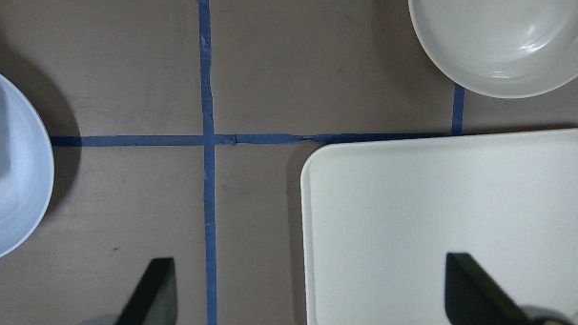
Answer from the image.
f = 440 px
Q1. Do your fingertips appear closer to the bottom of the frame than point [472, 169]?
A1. yes

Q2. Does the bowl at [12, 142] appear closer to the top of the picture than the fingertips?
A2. yes

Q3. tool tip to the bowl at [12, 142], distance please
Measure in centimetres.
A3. 35.8

